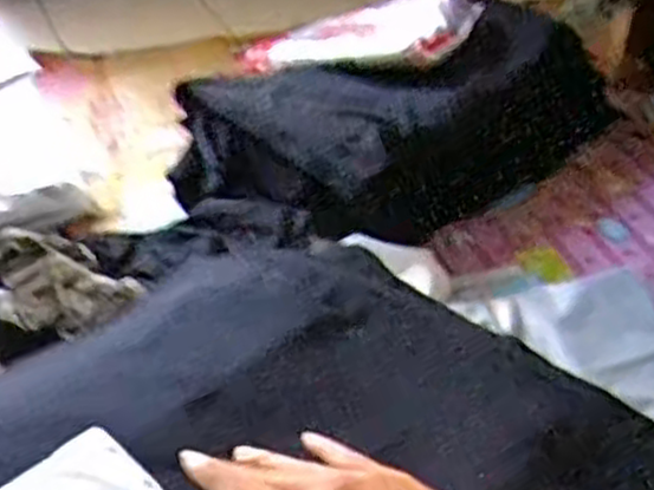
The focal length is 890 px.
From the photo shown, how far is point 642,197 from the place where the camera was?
4.145ft

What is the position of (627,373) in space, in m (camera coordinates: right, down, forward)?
(0.316, 0.135, 0.931)

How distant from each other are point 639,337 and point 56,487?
75.9 cm

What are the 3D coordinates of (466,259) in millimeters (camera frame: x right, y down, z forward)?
(178, 18, 1129)

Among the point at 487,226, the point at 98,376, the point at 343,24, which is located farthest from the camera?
the point at 343,24

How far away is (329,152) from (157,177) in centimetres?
26.7

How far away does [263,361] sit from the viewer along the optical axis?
543mm

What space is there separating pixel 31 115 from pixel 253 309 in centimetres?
94.8

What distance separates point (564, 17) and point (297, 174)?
25.10 inches

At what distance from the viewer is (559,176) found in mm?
1274

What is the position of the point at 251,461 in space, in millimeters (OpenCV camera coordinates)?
(-40, 113, 470)

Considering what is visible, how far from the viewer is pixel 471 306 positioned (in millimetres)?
982

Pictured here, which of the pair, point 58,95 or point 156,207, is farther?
point 58,95

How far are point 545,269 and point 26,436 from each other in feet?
2.520

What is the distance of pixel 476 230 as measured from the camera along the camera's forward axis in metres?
1.165

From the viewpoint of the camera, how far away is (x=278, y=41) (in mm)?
1415

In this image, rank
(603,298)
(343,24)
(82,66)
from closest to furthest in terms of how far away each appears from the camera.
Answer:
(603,298) < (343,24) < (82,66)

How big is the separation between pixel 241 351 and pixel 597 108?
0.945 meters

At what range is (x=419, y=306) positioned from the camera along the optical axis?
1.879 feet

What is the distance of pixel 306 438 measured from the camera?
0.492m

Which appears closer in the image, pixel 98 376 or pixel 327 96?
pixel 98 376

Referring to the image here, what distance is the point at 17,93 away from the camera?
1.443 metres
